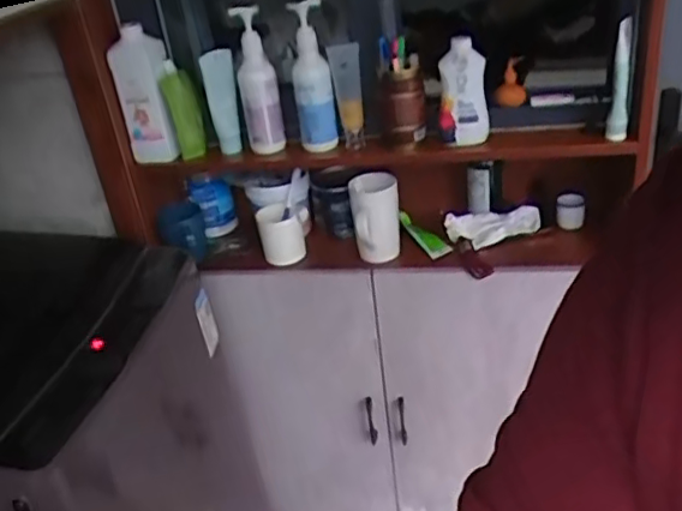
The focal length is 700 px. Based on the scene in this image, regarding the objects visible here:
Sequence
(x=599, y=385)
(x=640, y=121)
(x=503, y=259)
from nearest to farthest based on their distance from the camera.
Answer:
(x=599, y=385)
(x=640, y=121)
(x=503, y=259)

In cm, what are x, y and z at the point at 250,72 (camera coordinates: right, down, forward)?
(-15.5, -31.4, 119.4)

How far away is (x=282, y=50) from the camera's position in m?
1.301

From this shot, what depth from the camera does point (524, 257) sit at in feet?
4.198

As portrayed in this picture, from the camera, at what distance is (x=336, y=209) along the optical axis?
1.366 metres

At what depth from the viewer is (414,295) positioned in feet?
4.090

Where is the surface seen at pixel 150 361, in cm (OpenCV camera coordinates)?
(-35.1, 19.6, 128.6)

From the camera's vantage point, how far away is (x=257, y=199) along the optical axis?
4.436 ft

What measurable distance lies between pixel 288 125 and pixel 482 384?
1.990ft

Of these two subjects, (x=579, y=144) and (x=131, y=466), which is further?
(x=131, y=466)

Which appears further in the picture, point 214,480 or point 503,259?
point 214,480

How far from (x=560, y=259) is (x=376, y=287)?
34.2 centimetres

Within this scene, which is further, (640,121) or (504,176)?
(504,176)

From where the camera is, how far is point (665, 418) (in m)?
0.239

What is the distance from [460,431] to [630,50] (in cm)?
75.4

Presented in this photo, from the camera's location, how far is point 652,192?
10.23 inches

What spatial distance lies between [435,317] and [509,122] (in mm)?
362

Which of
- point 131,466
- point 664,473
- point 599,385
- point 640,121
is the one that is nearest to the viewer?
point 664,473

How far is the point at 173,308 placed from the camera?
47.51 inches

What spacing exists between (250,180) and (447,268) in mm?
406

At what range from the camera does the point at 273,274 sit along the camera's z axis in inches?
48.94

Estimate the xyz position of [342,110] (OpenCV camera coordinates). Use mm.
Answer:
(3, -255, 1226)

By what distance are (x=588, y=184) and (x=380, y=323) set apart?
1.610 ft
